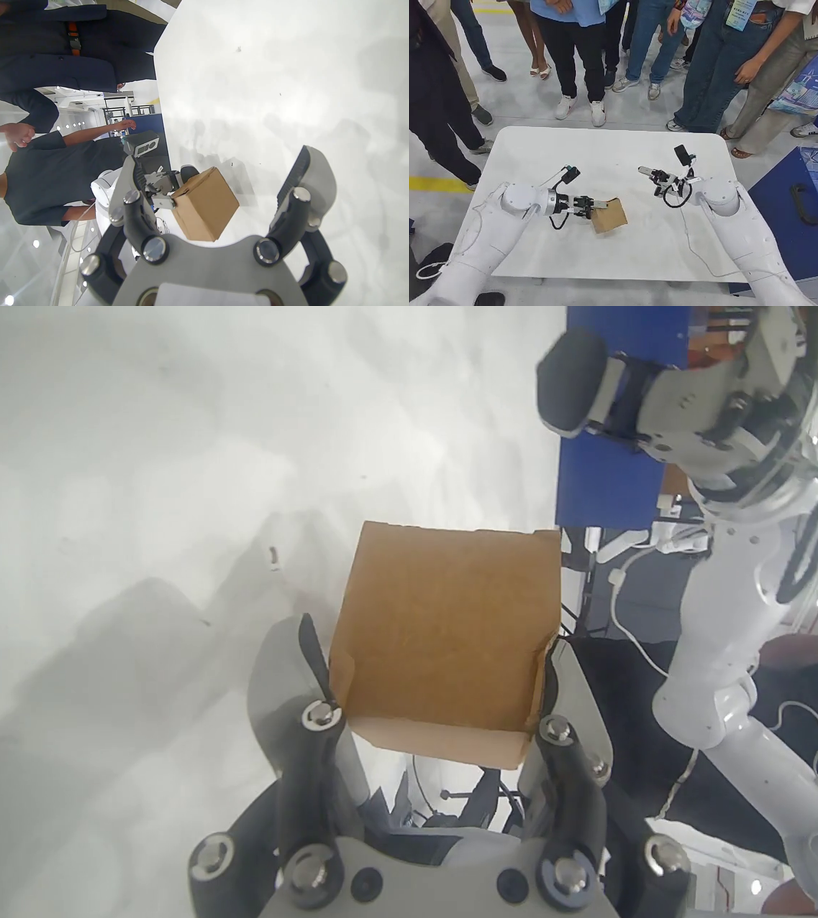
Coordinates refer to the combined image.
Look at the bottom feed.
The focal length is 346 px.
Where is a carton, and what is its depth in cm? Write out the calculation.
Location: (445, 634)
Edge pixels: (339, 616), (543, 653)
Size in pixels = √((543 − 339)² + (653 − 616)²) = 207 px
Physical size ≈ 7.4 cm
Distance from the camera = focal length × physical size / size in pixels = 346 × 7.4 / 207 = 12.4 cm
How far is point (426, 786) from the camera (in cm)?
37.6
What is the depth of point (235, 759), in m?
0.169
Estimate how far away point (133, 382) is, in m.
0.105
